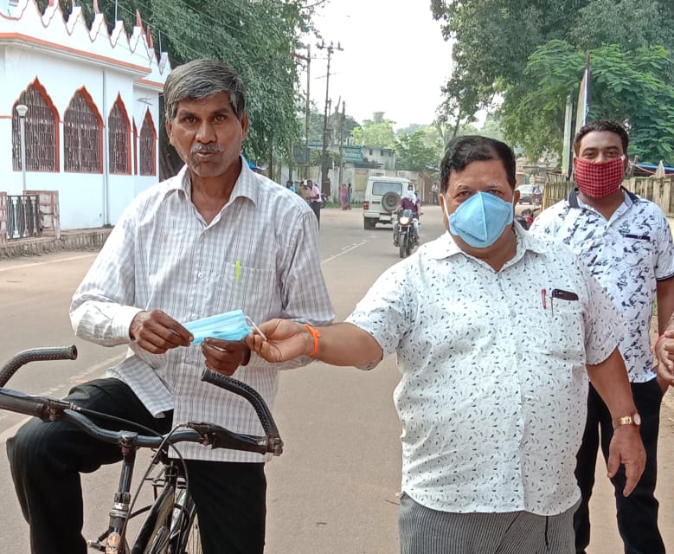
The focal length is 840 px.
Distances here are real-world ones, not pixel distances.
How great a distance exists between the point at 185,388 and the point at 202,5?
25.6m

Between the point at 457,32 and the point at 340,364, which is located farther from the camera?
the point at 457,32

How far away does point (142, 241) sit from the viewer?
2.51 m

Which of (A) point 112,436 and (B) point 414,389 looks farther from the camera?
(B) point 414,389

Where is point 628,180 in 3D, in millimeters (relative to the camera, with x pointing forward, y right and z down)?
(14219, 4940, -1634)

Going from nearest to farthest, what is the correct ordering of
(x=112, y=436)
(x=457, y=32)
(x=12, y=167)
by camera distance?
(x=112, y=436), (x=12, y=167), (x=457, y=32)

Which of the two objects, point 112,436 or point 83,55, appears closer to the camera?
point 112,436

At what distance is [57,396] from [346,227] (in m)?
24.9

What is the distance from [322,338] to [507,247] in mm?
599

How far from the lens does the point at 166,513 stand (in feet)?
7.75

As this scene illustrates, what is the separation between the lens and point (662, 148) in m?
21.0

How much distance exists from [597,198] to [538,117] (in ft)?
79.9

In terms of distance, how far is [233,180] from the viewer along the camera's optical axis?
2.55 m

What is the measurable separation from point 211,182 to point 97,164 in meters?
19.7

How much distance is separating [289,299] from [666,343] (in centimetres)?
127

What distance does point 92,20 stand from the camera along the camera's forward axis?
23.6m

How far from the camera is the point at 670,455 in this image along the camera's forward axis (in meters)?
5.13

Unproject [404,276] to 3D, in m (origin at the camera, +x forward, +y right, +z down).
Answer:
(2.33, 0.19, 0.00)

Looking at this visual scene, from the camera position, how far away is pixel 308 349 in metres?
2.10

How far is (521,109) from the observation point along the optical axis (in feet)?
85.6

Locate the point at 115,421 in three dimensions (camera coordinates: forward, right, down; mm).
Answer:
(2260, -596, 388)

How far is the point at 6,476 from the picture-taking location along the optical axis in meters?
4.44

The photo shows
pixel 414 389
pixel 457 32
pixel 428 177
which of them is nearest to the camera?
pixel 414 389
